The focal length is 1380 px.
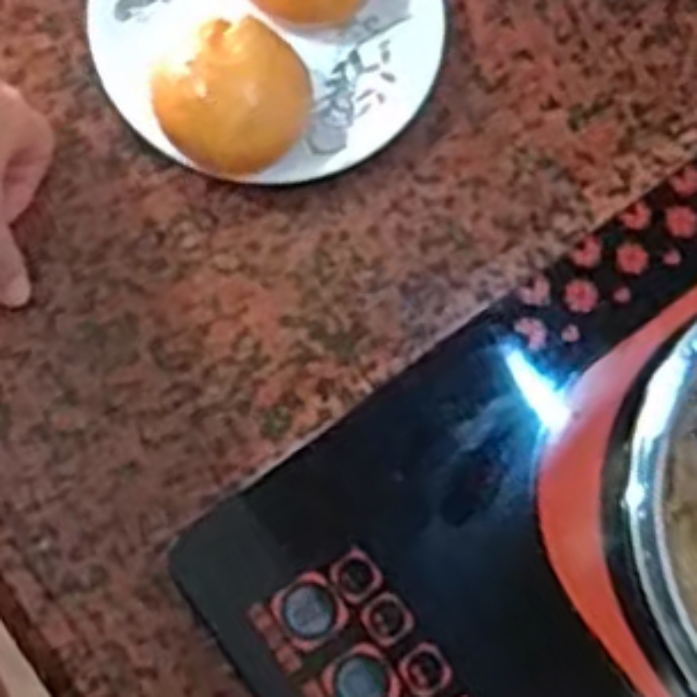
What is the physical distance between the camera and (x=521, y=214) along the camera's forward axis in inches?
24.66

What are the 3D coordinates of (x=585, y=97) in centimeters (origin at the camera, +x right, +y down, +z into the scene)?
(10.9, -11.6, 64.4)

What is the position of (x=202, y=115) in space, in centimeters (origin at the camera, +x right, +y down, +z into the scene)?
(-6.0, -9.6, 56.2)

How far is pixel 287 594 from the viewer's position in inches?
21.66

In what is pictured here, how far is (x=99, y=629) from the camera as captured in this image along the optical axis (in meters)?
0.56

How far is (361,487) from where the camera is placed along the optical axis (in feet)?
1.85

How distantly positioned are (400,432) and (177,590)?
112mm

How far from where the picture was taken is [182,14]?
2.039 ft

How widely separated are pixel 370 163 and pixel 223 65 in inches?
3.54

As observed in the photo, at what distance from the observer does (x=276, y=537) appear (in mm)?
564

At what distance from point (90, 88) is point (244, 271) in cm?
11.0

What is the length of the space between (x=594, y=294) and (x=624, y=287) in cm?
1.4

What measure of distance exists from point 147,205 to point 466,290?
145mm

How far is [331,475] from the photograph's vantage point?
1.853 feet

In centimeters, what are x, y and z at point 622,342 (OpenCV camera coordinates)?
(11.5, -0.3, 59.7)

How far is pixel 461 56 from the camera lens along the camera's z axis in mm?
638

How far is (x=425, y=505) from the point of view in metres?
0.56
